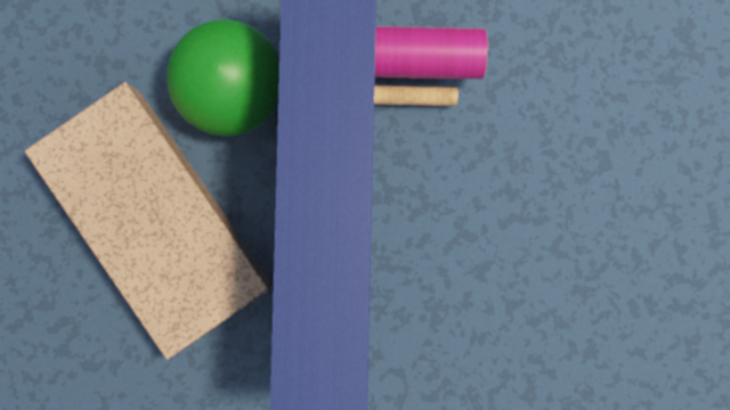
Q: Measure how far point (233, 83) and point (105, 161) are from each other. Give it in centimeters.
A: 9.3 cm
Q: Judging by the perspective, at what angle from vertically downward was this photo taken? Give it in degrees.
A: 2 degrees
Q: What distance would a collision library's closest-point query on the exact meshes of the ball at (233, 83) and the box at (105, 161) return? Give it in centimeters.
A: 1.6 cm
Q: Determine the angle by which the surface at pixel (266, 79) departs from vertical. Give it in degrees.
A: 37 degrees
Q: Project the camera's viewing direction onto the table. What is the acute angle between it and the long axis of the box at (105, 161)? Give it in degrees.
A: 33 degrees
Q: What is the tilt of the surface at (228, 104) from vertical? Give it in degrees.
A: 52 degrees
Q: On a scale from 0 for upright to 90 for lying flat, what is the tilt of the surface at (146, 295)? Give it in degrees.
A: 90 degrees
